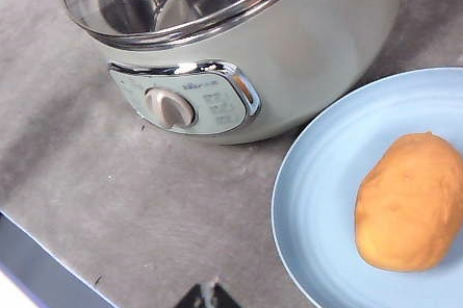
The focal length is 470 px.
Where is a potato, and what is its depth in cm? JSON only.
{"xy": [412, 201], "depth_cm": 27.0}
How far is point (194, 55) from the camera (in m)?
0.305
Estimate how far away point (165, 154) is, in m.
0.448
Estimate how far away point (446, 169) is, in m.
0.273
